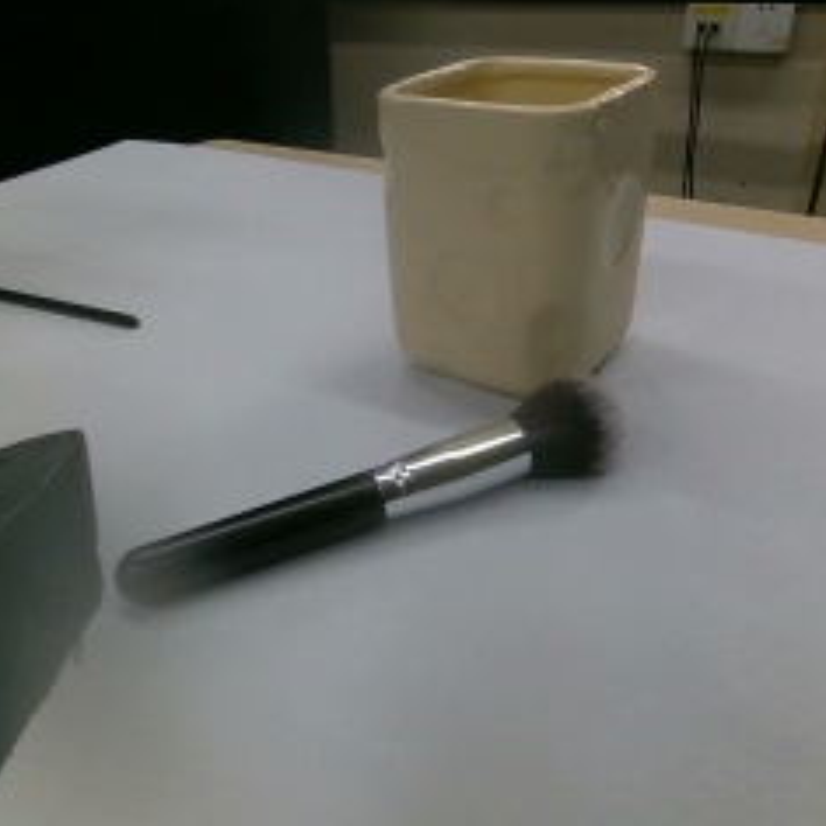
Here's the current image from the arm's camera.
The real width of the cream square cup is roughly 0.095 metres.
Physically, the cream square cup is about 0.136 metres in length.
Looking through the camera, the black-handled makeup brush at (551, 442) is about 0.243 metres away.
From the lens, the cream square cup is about 0.234 metres away.
